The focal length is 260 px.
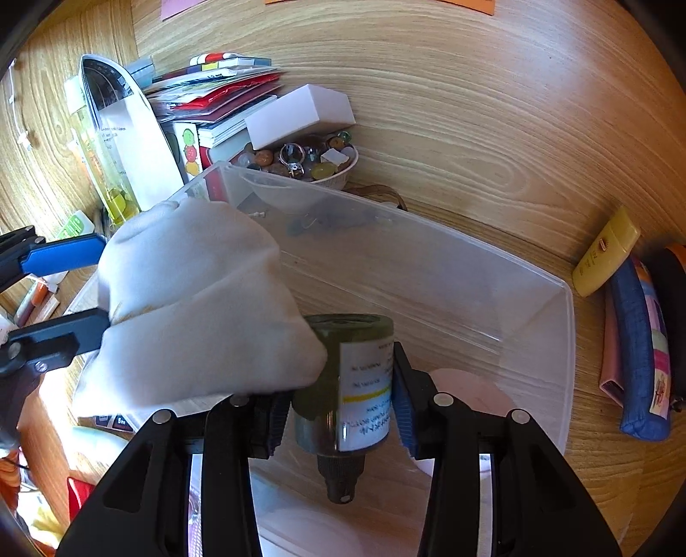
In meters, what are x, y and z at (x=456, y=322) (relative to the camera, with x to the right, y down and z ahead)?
(0.086, 0.028, 0.177)

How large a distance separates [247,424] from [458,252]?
0.426 ft

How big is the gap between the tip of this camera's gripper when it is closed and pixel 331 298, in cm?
7.0

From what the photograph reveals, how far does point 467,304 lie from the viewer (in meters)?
0.161

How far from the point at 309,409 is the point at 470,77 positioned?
0.253 m

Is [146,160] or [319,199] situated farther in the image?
[146,160]

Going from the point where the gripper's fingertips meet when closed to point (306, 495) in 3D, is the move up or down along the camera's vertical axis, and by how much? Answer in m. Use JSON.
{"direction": "down", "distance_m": 0.084}

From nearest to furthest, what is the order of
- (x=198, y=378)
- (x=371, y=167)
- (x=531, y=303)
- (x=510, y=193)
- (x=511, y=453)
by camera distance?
(x=511, y=453) → (x=198, y=378) → (x=531, y=303) → (x=510, y=193) → (x=371, y=167)

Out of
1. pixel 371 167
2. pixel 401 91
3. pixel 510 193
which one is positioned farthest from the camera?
pixel 371 167

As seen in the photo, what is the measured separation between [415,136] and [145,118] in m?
0.243

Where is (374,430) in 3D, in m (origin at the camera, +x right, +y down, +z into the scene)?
(0.013, 0.054, 0.086)

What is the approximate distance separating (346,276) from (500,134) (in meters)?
0.189

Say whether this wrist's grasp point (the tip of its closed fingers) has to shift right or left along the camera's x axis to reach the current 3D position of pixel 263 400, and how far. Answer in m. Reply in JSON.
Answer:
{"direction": "left", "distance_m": 0.025}

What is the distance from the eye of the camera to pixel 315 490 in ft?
0.382

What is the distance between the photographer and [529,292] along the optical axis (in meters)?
0.125

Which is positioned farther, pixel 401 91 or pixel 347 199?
pixel 401 91

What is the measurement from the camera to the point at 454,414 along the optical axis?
6.7 cm

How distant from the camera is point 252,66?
172 mm

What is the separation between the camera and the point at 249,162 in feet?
0.682

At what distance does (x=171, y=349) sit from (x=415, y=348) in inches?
5.73

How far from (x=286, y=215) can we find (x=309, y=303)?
70mm

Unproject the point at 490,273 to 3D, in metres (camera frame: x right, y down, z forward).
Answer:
(0.086, -0.006, 0.132)

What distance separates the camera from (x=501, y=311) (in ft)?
0.484

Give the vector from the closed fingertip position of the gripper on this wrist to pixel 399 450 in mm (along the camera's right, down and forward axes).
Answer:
(35, 61, 2)

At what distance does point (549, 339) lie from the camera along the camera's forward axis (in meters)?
0.111

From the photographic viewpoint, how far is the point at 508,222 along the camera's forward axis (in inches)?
9.19

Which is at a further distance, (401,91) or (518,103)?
(401,91)
